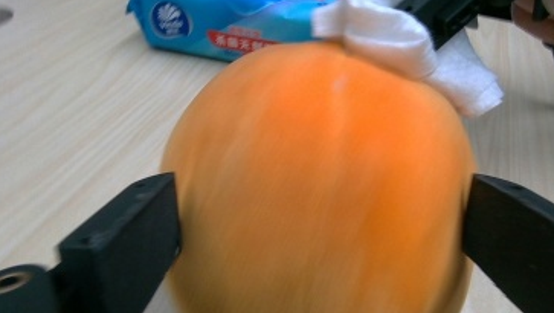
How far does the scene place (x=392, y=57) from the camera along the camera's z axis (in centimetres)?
10.4

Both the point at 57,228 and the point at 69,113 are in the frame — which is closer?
the point at 57,228

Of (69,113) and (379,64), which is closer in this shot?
(379,64)

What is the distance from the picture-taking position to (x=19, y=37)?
0.303m

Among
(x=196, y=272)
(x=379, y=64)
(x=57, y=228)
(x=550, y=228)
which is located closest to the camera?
(x=550, y=228)

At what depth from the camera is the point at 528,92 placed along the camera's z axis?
0.270 metres

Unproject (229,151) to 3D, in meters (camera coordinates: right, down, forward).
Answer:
(-0.012, -0.001, 0.084)

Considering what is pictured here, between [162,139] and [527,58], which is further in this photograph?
[527,58]

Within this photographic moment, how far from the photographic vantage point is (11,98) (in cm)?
24.5

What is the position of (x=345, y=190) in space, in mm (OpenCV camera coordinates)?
(16, 8, 78)

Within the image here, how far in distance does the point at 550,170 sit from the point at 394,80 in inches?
7.19

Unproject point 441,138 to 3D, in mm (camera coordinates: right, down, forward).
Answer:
(45, -5, 89)

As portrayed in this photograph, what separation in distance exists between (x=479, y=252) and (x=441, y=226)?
0.014 m

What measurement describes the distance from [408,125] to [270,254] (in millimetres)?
53

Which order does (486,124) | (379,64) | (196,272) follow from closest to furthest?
1. (196,272)
2. (379,64)
3. (486,124)

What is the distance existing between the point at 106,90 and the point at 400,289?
0.818 feet

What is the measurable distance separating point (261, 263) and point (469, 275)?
62 millimetres

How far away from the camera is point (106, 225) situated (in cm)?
6.3

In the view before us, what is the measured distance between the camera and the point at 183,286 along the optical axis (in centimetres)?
8.8

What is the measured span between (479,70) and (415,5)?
3.5cm

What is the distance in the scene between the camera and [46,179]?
195 millimetres

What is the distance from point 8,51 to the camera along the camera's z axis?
28.7 cm

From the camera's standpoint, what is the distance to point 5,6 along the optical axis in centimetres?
34.2
